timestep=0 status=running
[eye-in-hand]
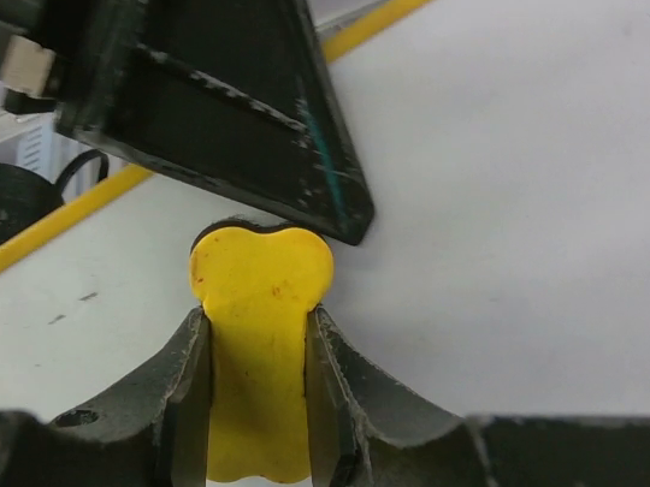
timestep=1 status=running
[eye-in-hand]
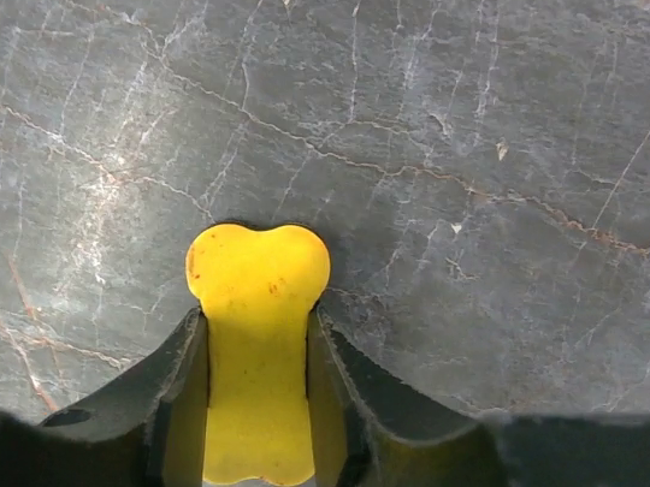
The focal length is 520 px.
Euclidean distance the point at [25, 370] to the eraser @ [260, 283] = 86 mm
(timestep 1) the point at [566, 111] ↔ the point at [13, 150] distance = 159 mm
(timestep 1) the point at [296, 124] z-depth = 149 mm
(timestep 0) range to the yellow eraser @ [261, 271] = 134 mm
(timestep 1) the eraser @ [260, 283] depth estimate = 133 mm
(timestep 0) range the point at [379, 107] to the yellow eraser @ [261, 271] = 61 mm
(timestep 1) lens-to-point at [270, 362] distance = 134 mm
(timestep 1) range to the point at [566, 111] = 152 mm
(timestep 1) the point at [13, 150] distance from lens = 147 mm
